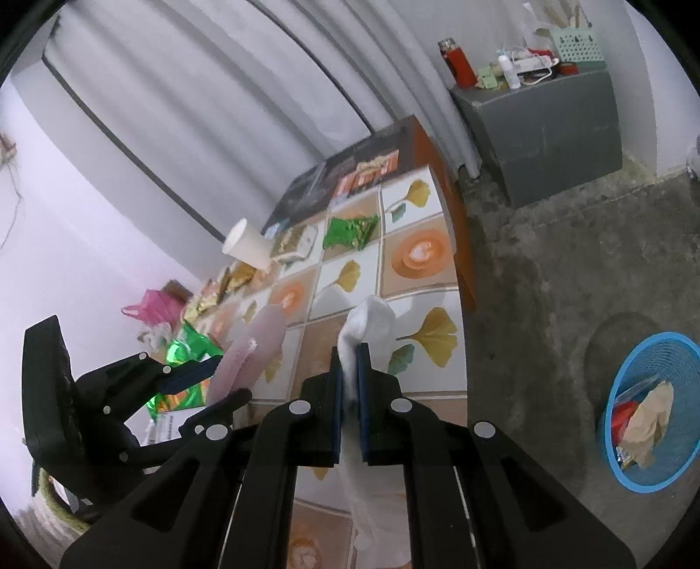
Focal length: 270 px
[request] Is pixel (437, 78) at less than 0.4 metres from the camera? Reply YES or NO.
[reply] NO
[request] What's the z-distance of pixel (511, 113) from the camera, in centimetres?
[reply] 52.4
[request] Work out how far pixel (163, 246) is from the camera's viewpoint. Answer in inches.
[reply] 42.9
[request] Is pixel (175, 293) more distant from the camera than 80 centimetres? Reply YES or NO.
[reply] YES
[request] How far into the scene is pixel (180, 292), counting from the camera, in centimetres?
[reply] 130.0
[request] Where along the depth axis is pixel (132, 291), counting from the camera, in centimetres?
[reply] 133.2
